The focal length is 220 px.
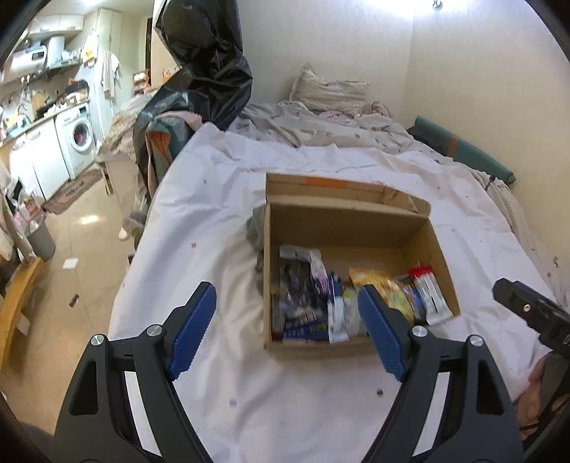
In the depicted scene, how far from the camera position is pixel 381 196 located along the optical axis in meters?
0.484

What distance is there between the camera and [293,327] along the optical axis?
0.837ft

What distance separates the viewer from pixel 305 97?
131.1cm

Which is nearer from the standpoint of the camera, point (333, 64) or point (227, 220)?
point (227, 220)

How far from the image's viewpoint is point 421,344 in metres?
0.062

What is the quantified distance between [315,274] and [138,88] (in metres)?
3.730

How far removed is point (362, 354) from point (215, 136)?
61.0 centimetres

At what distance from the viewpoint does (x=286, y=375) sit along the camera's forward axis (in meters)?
0.235

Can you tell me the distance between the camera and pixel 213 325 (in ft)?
0.920

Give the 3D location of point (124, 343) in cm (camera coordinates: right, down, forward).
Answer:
(-6.5, 4.6, 6.1)

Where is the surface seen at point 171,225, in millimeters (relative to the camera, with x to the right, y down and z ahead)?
(-209, -5, 363)

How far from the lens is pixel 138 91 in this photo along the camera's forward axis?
7.492ft

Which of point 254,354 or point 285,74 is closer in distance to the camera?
point 254,354

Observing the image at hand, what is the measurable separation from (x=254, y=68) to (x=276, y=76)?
0.569ft

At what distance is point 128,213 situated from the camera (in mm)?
601

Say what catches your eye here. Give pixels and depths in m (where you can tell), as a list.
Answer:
- washing machine (80, 137)
- white-sheeted bed (321, 167): 0.735 m

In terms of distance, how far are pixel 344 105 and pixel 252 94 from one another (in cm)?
66.7
